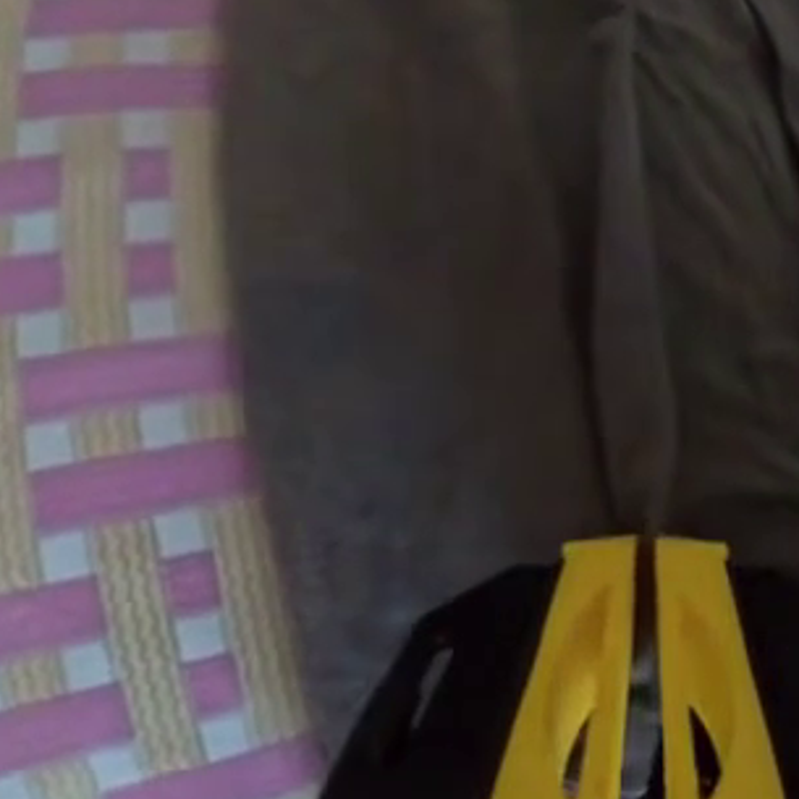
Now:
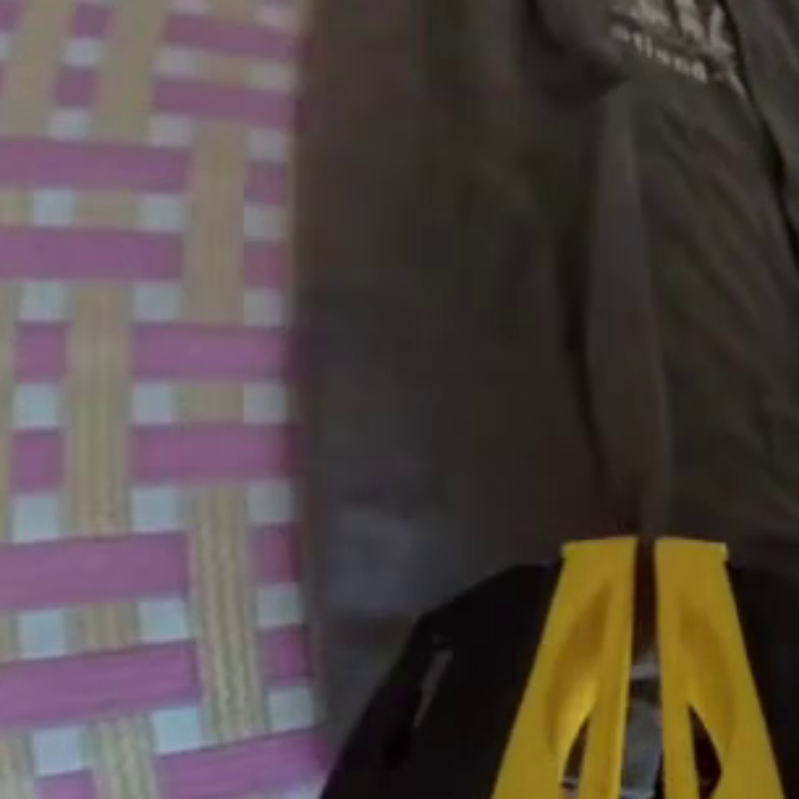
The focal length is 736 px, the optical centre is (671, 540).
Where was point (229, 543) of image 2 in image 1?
[141, 580]
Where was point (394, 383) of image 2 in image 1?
[306, 382]
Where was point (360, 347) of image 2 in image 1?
[265, 346]
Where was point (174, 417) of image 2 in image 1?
[74, 456]
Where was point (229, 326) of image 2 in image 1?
[121, 347]
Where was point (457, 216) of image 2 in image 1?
[373, 175]
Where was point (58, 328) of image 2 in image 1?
out of view
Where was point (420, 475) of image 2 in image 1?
[341, 479]
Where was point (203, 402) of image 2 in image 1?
[102, 435]
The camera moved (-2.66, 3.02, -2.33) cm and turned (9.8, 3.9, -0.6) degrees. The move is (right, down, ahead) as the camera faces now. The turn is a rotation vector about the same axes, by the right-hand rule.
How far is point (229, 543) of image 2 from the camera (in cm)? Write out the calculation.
Same point in image 1: (141, 580)
Lens distortion: too large to triangulate
Depth ≈ 15.3 cm
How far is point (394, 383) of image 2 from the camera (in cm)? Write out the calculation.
Same point in image 1: (306, 382)
Lens distortion: too large to triangulate
Depth ≈ 18.6 cm
